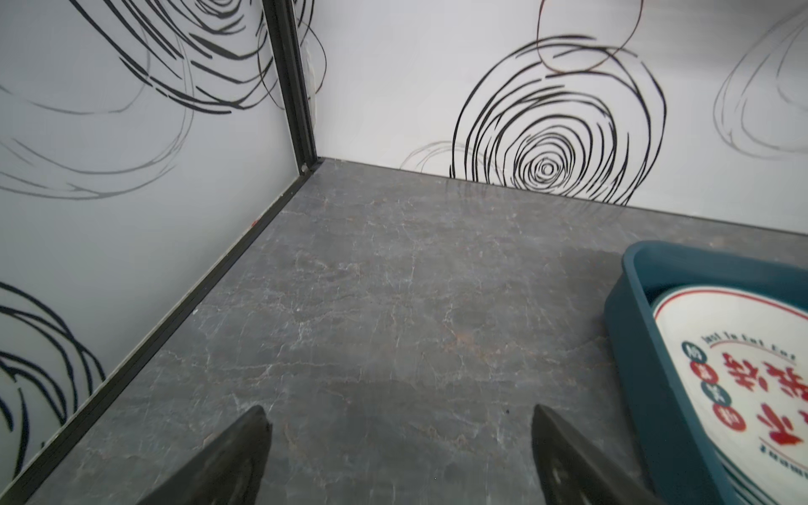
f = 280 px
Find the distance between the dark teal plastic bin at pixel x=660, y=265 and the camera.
Approx. 10.7 in.
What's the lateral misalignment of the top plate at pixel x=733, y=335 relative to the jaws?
Right 11.7 in.
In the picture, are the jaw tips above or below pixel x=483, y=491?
Above.
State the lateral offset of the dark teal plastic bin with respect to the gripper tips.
Right 9.9 in.
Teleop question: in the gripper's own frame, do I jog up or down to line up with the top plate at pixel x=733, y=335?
Down.
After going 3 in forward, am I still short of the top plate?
Yep.
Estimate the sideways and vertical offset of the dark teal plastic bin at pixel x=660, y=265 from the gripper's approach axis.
Right 9.9 in, then down 1.6 in.
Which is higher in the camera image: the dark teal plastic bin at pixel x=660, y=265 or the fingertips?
The dark teal plastic bin at pixel x=660, y=265.
